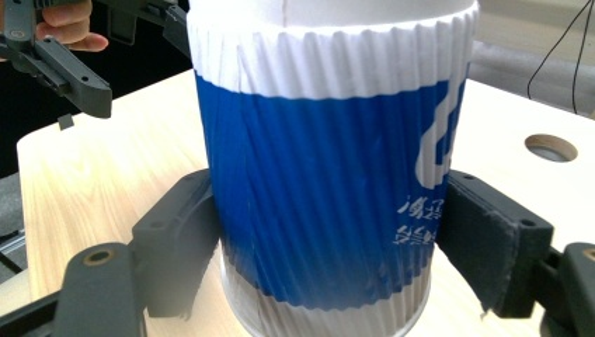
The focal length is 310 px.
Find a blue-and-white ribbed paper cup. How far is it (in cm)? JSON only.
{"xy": [331, 76], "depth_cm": 4.9}
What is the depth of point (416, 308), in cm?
8.2
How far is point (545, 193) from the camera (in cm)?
30.4
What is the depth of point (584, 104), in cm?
132.6
